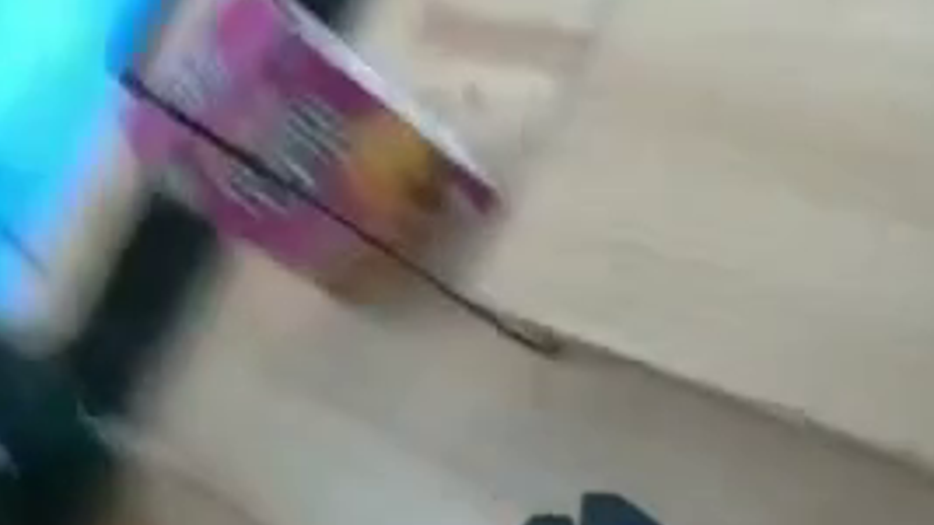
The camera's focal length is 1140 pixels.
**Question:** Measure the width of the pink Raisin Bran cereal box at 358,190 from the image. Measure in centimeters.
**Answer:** Roughly 7.8 cm.

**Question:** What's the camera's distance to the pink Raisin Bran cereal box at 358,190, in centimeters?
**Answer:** Maybe 40.7 cm.

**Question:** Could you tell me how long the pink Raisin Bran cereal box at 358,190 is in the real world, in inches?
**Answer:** Probably 4.5 in.

